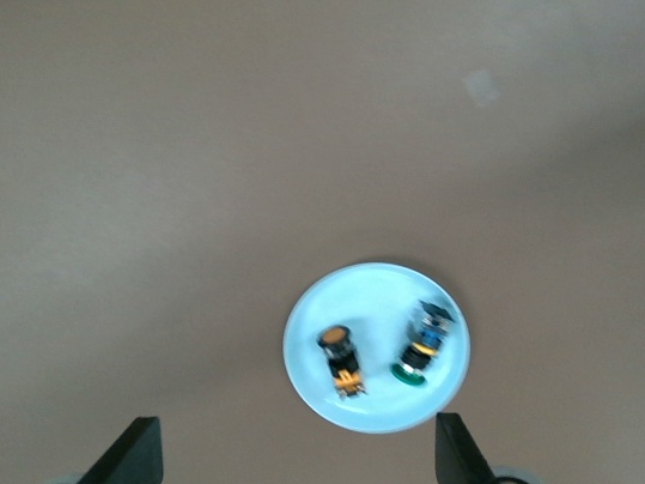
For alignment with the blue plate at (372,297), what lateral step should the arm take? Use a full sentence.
The arm's lateral step to align the jaws with the blue plate at (372,297) is 5.3 centimeters right.
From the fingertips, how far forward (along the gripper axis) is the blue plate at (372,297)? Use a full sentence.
The forward offset of the blue plate at (372,297) from the gripper's fingertips along the gripper's axis is 30.9 centimeters.
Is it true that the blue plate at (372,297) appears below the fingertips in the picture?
No.
